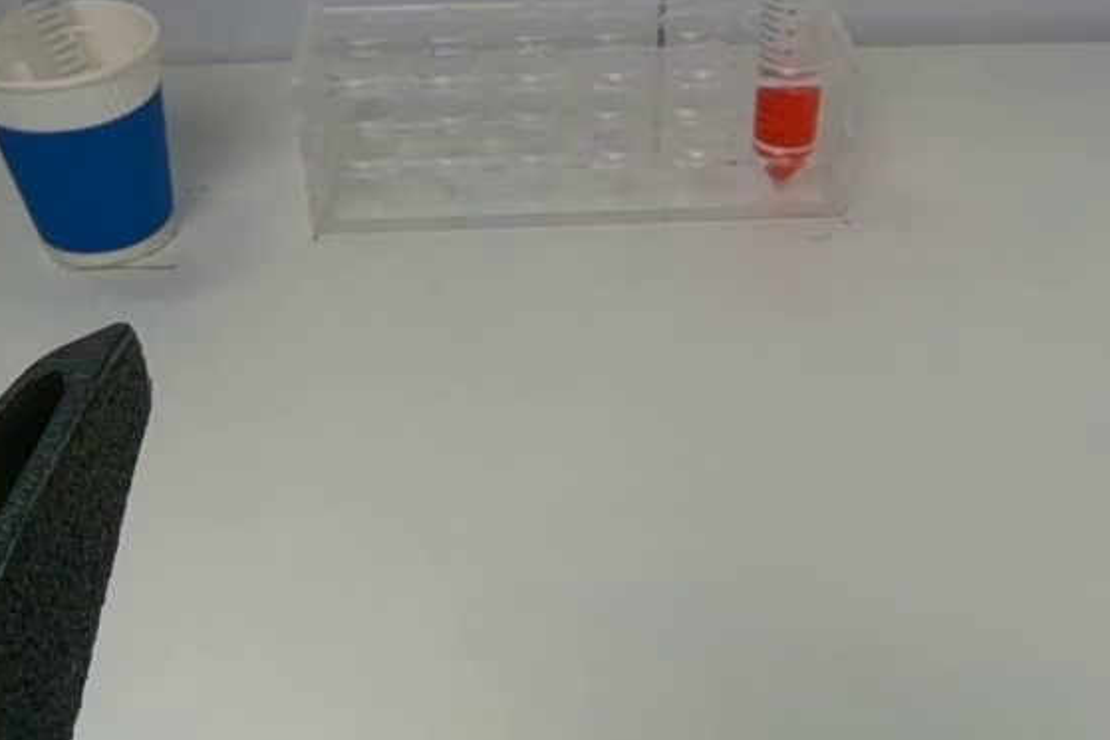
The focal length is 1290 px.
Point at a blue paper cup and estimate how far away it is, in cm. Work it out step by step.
Location: (78, 125)
Endpoints: (3, 157), (162, 115)
Size in pixels = √((162 − 3)² + (157 − 115)²) = 164 px
Physical size ≈ 6.5 cm
Distance = focal length × physical size / size in pixels = 1290 × 6.5 / 164 = 51.1 cm
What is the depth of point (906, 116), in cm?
63.8
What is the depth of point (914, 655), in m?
0.39
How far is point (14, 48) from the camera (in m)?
0.52
